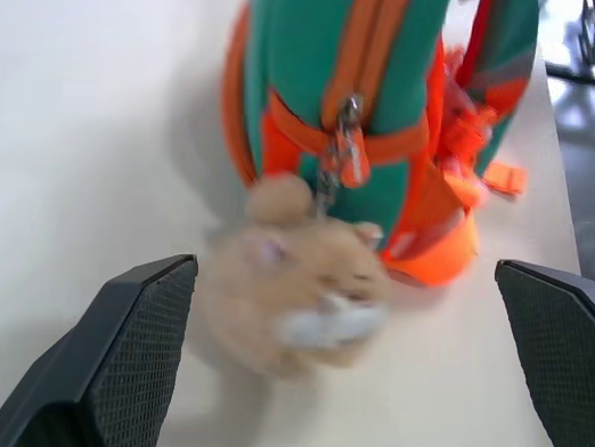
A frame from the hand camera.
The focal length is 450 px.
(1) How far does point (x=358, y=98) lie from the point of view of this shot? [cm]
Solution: 15.4 centimeters
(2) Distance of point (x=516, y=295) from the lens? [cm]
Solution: 9.6 centimeters
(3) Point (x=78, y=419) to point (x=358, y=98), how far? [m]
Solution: 0.128 meters
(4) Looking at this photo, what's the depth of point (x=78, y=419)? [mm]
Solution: 57 millimeters
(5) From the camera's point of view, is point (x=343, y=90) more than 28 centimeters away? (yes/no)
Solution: no
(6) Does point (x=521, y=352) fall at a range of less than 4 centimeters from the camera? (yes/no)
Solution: no
